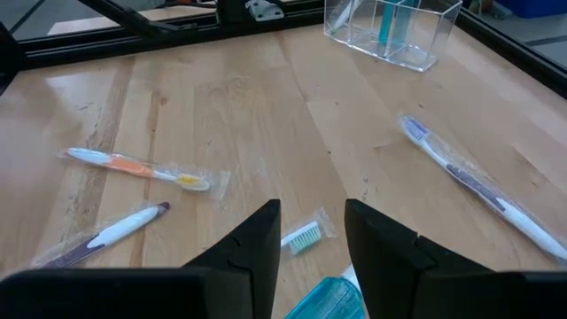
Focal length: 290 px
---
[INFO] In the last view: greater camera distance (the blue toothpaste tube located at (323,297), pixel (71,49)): pixel (71,49)
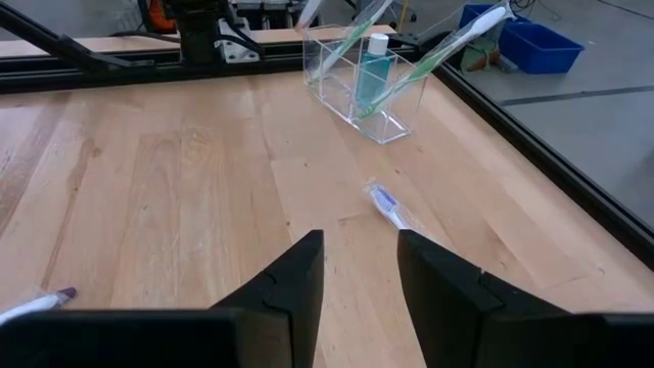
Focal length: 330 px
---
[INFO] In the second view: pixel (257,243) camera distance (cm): 28.5
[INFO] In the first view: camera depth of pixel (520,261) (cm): 21.9
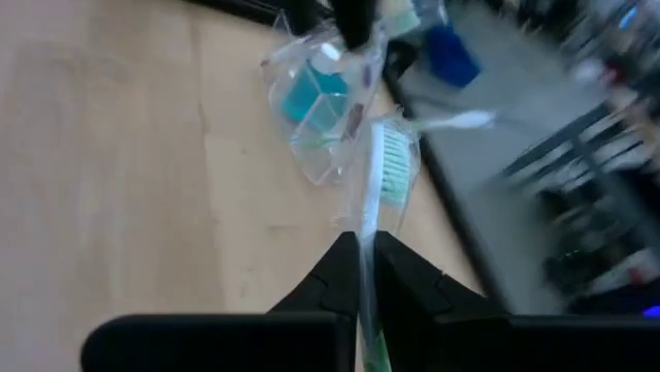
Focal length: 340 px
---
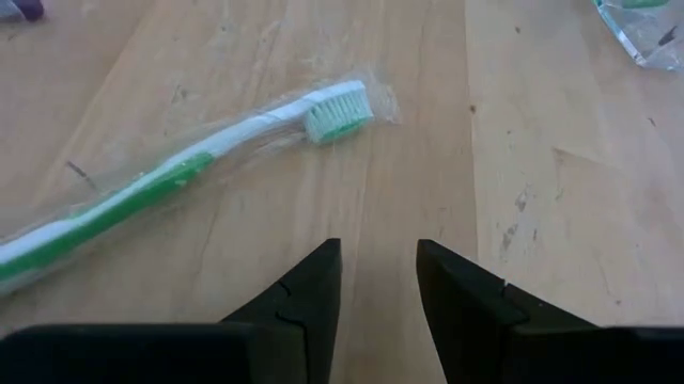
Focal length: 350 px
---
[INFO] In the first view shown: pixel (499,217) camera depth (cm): 24.4
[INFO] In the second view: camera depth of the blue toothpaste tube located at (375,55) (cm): 40.5
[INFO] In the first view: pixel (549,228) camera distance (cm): 23.5
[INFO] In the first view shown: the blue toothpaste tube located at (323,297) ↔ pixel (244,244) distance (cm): 15.0
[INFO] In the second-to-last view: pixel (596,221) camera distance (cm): 230.3
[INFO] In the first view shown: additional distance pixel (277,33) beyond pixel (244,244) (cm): 43.0
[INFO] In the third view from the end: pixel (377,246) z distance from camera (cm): 29.1
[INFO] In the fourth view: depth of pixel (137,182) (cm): 10.1
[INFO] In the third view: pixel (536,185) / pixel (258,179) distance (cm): 301.7
